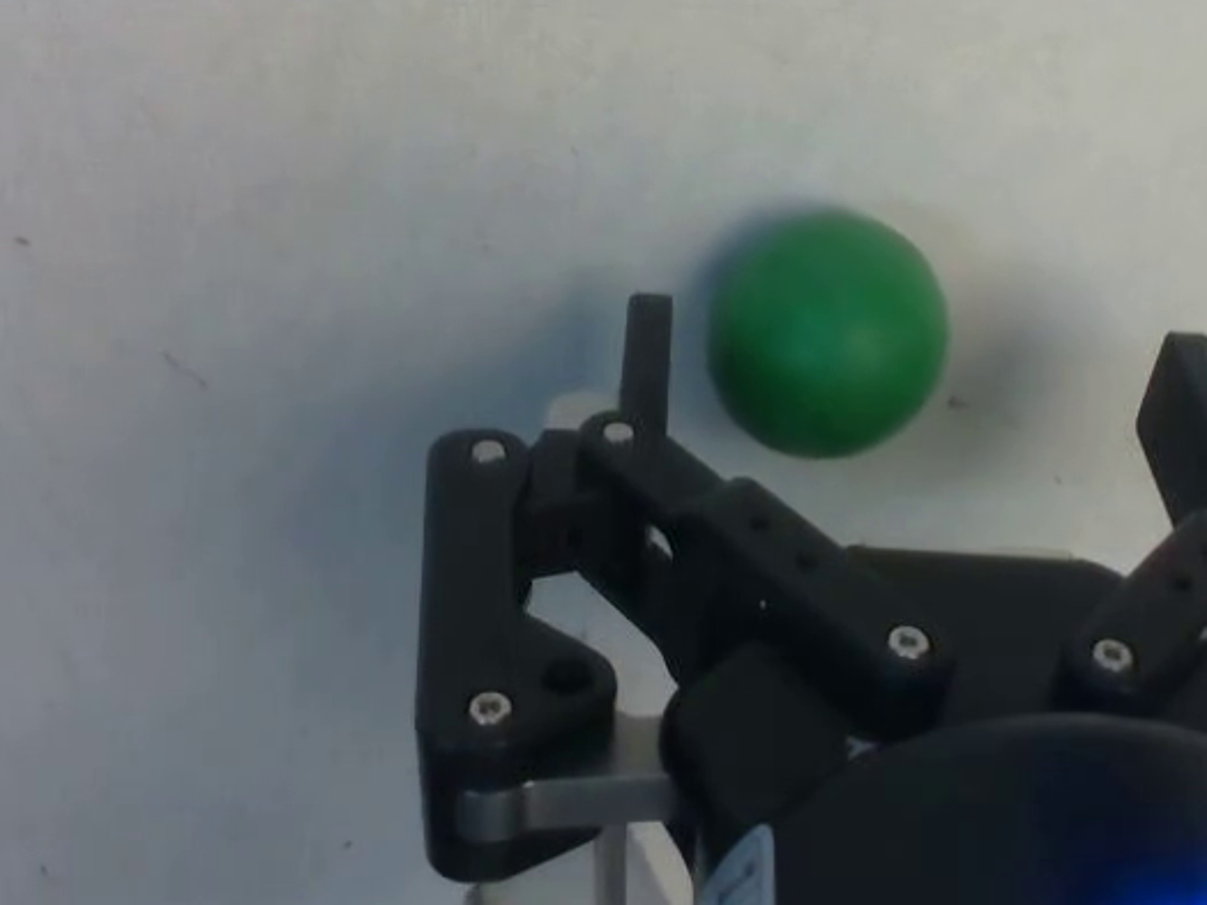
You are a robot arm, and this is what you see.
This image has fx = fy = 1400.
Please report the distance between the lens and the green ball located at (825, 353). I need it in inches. Roughly 9.1 in.
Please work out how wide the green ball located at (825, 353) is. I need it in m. Roughly 0.041 m.
